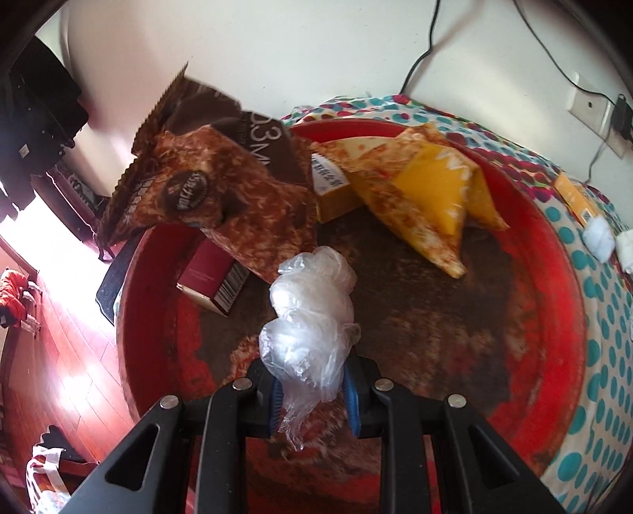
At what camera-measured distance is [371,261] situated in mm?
163

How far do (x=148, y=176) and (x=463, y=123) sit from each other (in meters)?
0.41

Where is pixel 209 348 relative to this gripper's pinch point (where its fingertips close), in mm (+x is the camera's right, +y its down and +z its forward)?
(-65, 14, 8)

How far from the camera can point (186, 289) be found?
131mm

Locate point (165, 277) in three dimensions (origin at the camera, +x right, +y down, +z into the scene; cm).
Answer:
(-10.9, 0.4, 15.8)

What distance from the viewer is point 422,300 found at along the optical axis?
0.474 ft

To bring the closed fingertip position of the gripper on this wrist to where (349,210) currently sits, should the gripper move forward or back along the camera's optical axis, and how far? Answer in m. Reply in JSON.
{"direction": "forward", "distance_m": 0.056}

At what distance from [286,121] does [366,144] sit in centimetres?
31.9

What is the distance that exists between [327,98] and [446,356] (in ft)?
1.47

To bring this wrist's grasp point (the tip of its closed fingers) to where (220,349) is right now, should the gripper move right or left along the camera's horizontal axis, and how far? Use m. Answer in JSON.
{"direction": "left", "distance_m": 0.056}

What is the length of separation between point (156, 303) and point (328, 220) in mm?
141

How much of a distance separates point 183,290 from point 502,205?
0.867 ft

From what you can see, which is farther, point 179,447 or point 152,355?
point 152,355

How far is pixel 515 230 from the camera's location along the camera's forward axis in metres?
0.16

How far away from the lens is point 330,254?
0.389 feet

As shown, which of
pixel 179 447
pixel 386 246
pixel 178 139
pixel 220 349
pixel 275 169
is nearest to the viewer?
pixel 179 447

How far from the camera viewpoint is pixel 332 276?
112 millimetres

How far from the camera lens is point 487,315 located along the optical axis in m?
0.13

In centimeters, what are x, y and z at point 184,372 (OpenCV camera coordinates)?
(-8.1, 6.4, 13.0)

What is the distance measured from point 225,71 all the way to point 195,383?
1.846ft

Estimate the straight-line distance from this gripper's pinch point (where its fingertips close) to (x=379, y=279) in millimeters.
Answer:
59

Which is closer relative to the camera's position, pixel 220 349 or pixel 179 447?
pixel 179 447

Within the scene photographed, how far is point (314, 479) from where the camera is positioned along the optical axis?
0.09m

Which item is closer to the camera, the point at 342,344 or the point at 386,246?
the point at 342,344

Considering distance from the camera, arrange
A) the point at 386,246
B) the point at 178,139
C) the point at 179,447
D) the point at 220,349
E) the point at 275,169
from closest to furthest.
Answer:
the point at 179,447 < the point at 178,139 < the point at 275,169 < the point at 220,349 < the point at 386,246

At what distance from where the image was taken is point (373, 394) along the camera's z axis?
0.07m

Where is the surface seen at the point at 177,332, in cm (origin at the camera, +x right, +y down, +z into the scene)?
(-9.3, 4.2, 14.5)
